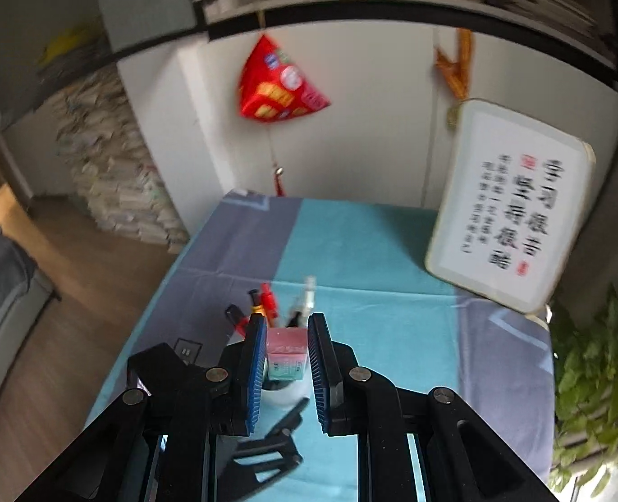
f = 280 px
The white plaque at pixel (510, 203) closer than the spot at pixel (286, 357)? Yes or no?
No.
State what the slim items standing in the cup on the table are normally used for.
Writing or drawing
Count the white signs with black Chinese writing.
One
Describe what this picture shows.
A black two-fingered gripper is positioned around a small pink-topped block above a table with a blue and grey cloth, with a cup of pens, a white sign with Chinese writing, a hanging red ornament and a leafy green plant nearby.
